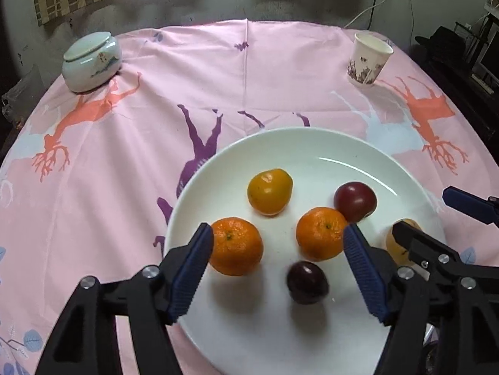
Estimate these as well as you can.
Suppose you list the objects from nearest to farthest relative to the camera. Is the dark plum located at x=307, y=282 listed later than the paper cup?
No.

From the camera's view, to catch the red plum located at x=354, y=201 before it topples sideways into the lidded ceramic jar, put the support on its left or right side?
Left.

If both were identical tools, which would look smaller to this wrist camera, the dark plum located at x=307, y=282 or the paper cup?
The paper cup.

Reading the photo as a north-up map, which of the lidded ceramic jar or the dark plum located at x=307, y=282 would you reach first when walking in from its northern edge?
The lidded ceramic jar.

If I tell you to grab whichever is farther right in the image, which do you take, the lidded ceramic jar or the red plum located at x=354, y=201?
The red plum.

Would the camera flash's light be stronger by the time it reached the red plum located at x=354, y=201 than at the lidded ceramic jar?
Yes.

